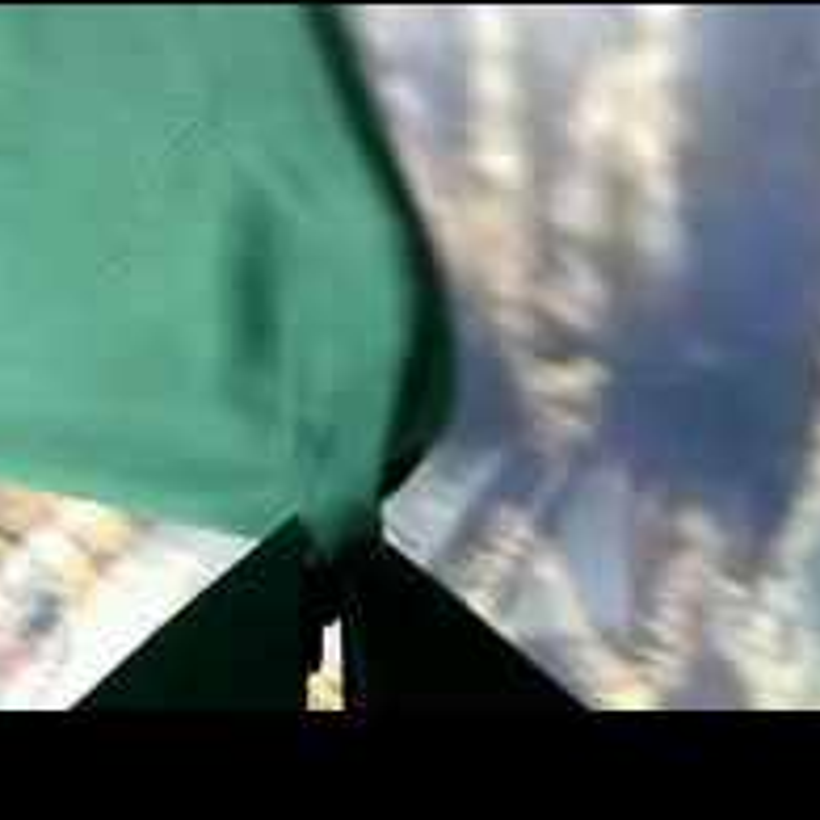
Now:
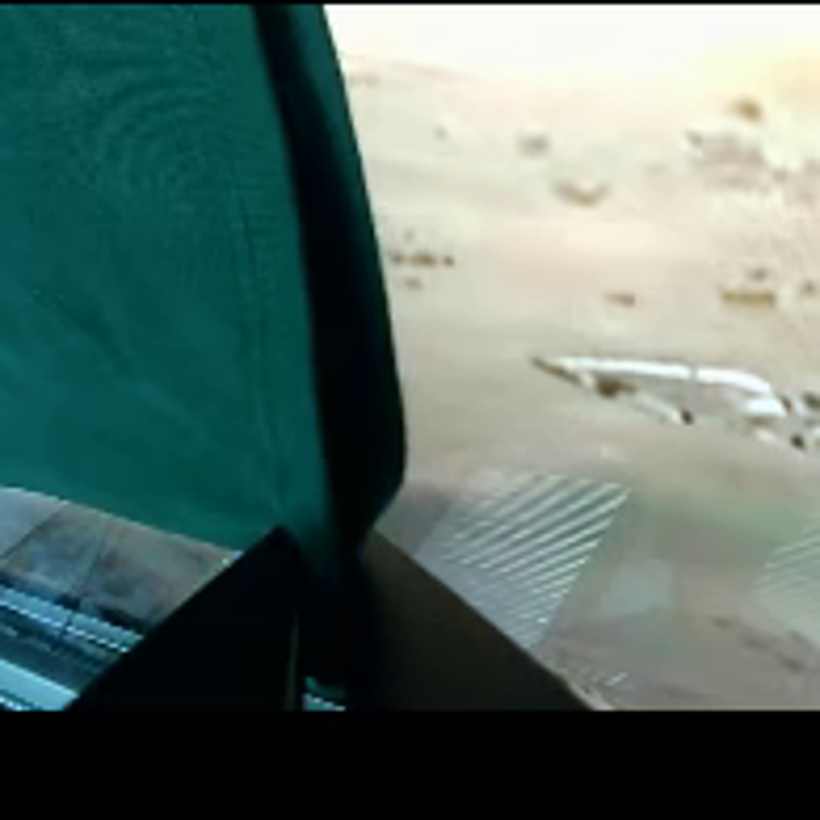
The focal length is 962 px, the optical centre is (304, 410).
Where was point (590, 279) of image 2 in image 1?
out of view
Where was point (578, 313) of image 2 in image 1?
out of view
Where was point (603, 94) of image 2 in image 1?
out of view
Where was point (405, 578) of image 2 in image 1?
on the gripper
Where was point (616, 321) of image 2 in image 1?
out of view
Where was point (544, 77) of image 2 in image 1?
out of view
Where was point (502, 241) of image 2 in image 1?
out of view
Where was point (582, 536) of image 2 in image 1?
out of view
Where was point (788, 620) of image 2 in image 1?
out of view
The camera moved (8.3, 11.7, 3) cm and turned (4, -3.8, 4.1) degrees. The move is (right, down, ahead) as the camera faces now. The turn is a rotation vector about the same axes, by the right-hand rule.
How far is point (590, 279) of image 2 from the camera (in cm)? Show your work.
In image 1: out of view, so can't triangulate
Depth by eye ≈ 14.9 cm
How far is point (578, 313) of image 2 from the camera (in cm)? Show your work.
In image 1: out of view, so can't triangulate
Depth by eye ≈ 15.4 cm
